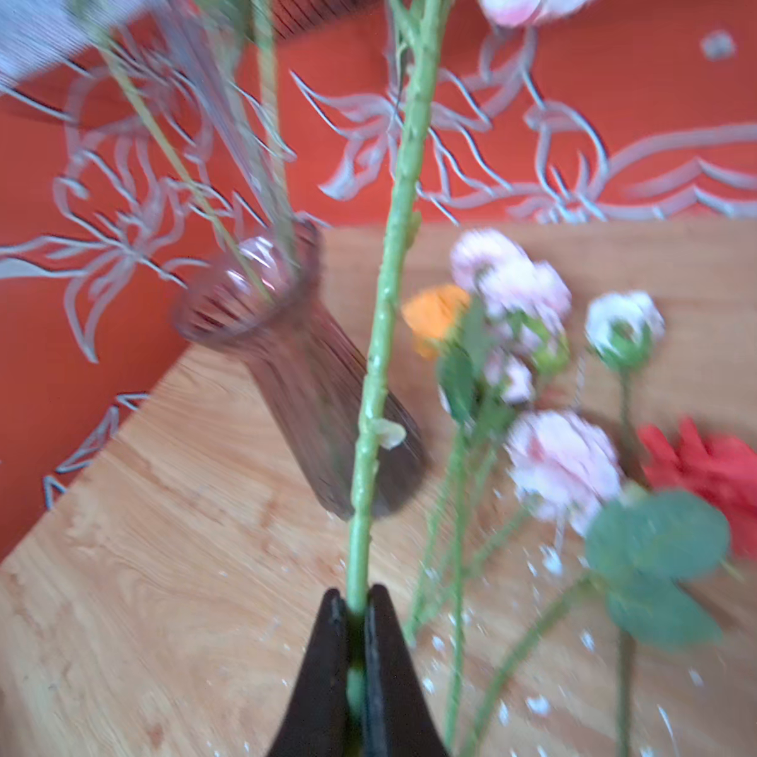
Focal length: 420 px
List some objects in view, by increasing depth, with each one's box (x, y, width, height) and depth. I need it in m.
1. clear glass cup: [175, 223, 250, 296]; 0.212 m
2. white flower: [507, 411, 114, 125]; 0.278 m
3. white flower: [585, 291, 80, 78]; 0.329 m
4. white flower: [484, 350, 50, 54]; 0.339 m
5. white flower: [480, 258, 92, 73]; 0.342 m
6. white flower: [451, 229, 77, 63]; 0.400 m
7. orange flower: [402, 284, 69, 74]; 0.406 m

